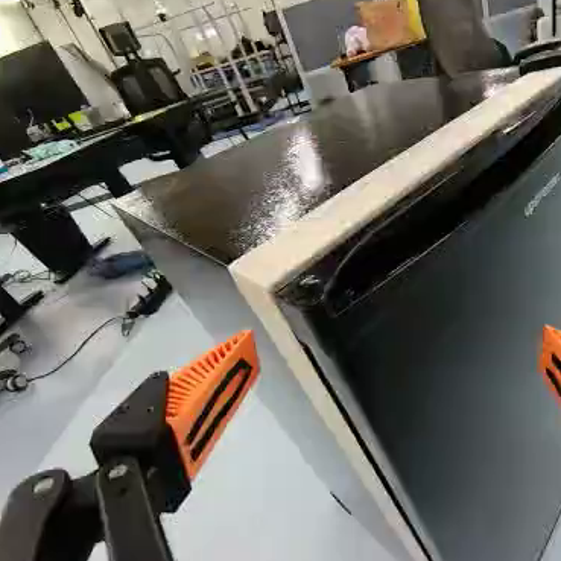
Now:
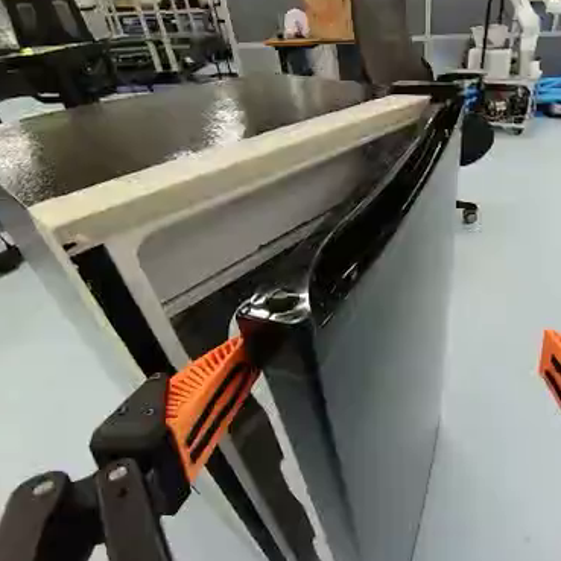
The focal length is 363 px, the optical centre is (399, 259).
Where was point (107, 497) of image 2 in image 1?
on the gripper
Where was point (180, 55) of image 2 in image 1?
[256, 96]
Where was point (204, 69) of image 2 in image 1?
[276, 104]
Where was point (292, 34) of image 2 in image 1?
[354, 51]
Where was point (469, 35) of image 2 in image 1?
[534, 5]
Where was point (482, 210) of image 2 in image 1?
out of view
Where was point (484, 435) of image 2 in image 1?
out of view
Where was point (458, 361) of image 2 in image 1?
out of view
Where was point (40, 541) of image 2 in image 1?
on the gripper
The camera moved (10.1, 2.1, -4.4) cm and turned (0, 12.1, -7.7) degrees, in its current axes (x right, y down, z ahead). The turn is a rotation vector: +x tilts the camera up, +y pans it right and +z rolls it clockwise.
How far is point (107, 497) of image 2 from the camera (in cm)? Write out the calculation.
In image 1: it moves with the camera, so can't triangulate
Depth ≈ 9.6 cm
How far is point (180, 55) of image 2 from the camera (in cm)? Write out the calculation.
In image 1: (256, 96)
Lens distortion: small
Without the rotation = (256, 96) rotated by (0, -12.1, 7.7) degrees = (185, 53)
Disparity in x = 185 − 180 = 5 px, too small to triangulate
Depth ≈ 462.5 cm
